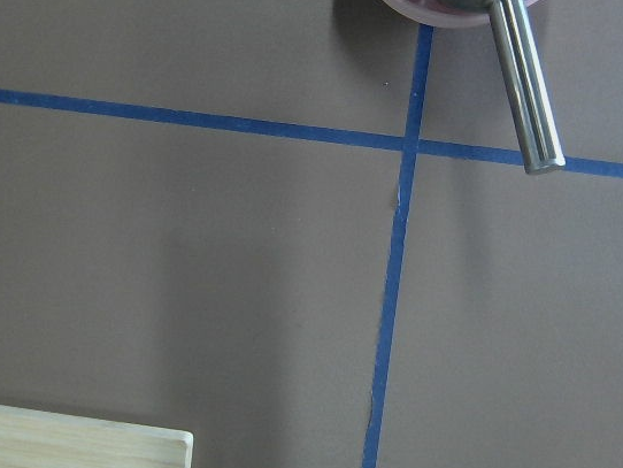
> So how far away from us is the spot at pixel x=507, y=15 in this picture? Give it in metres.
Roughly 0.271 meters
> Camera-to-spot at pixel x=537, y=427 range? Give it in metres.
Roughly 0.378 meters
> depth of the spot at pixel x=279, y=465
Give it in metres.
Roughly 0.389 meters
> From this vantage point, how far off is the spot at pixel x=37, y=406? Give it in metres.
Roughly 0.398 meters
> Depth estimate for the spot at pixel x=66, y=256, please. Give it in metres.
Roughly 0.393 meters
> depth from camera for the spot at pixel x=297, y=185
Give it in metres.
Roughly 0.380 meters
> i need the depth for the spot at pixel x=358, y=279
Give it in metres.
Roughly 0.381 meters
